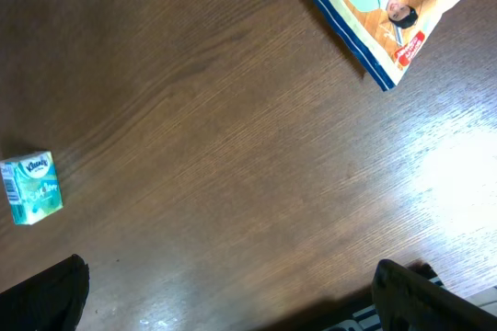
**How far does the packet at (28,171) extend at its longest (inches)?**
3.0 in

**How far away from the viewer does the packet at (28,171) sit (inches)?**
12.9 in

